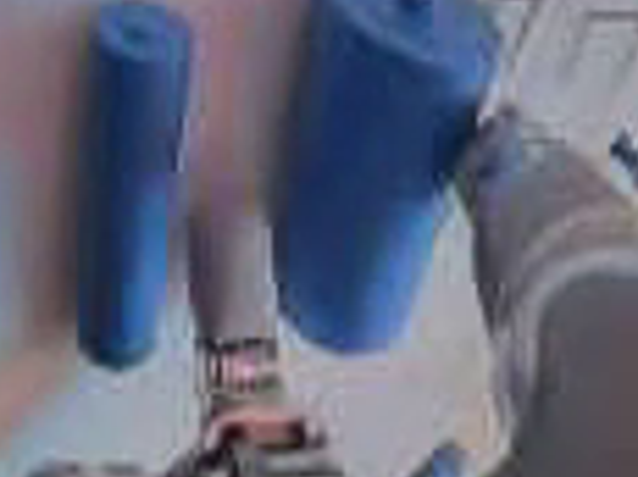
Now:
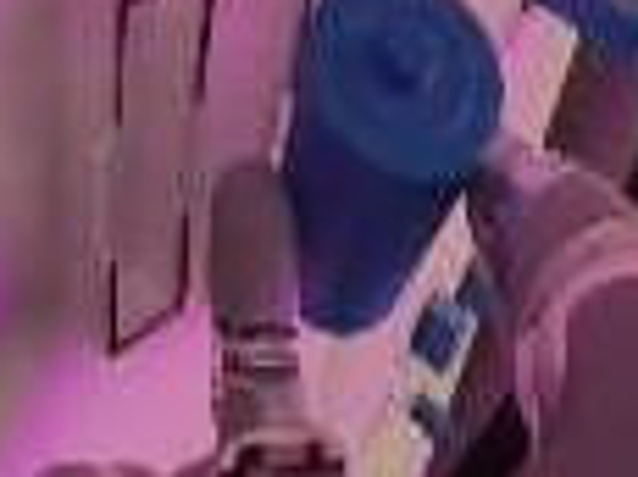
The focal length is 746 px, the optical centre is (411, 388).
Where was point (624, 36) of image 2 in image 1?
out of view
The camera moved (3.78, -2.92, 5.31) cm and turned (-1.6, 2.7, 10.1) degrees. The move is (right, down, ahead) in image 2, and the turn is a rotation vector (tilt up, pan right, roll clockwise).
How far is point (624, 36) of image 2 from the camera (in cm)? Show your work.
Same point in image 1: out of view, so can't triangulate
Estimated depth ~ 21.6 cm
